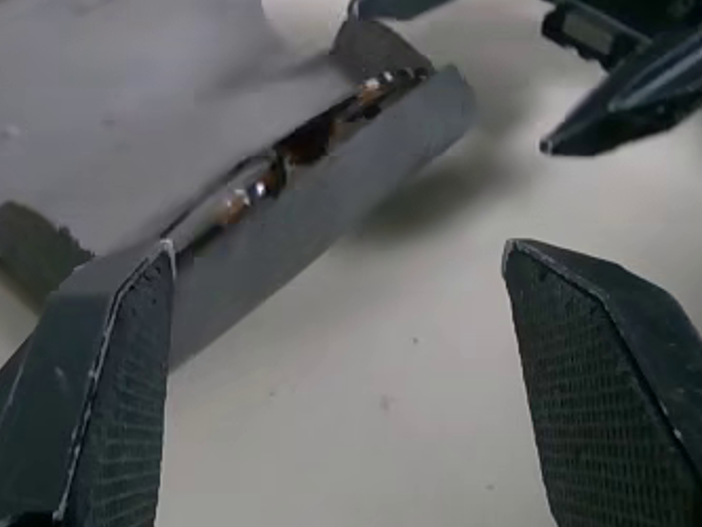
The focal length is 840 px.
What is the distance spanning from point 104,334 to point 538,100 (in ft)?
0.889

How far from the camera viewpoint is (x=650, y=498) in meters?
0.071

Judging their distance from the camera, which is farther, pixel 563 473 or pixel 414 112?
pixel 414 112

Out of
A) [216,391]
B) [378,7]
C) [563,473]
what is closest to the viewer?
[563,473]

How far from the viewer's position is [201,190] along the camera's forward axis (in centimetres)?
23.9

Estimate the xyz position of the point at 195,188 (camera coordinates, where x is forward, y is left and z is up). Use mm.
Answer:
(240, 46, 22)

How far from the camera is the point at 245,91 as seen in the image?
0.276m

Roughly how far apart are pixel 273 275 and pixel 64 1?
0.356ft

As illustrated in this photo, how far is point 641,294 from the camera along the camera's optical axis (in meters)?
0.083

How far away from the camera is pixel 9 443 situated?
0.208 ft

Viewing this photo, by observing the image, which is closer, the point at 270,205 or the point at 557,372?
the point at 557,372

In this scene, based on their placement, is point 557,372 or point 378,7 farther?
point 378,7

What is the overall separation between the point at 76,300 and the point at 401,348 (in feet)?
0.495

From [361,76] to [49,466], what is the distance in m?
0.244

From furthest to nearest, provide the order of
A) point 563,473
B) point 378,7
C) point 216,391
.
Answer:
1. point 378,7
2. point 216,391
3. point 563,473

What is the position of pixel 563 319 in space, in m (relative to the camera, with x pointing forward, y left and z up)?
(0.091, -0.022, -0.006)

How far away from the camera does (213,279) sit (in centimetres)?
20.0

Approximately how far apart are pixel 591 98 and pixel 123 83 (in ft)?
0.450

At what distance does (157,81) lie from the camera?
0.258m

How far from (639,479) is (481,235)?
0.625 ft

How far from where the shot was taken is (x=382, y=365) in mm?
217

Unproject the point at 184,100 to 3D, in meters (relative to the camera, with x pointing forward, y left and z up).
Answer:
(0.262, 0.054, 0.053)

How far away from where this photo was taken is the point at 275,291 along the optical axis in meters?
0.221
